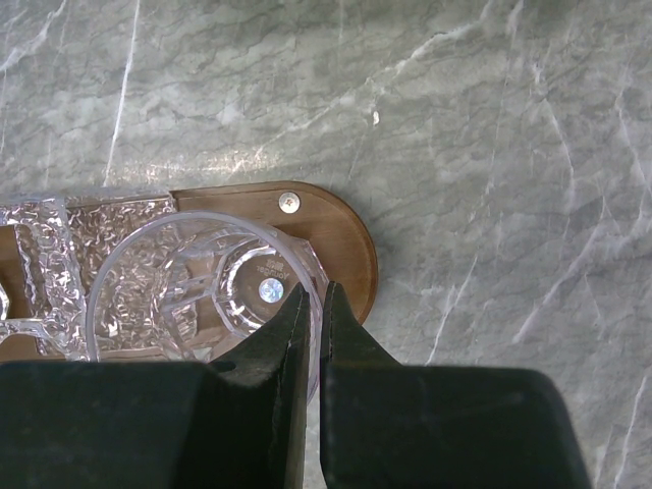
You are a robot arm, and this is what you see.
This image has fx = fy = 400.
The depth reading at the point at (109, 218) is 22.6 cm.
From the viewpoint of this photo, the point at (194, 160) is 24.6 cm away.
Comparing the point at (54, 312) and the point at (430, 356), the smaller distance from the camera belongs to the point at (54, 312).
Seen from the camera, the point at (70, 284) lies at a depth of 14.6 cm.
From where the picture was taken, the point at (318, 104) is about 23.4 cm away.
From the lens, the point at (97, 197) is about 22.6 cm away.
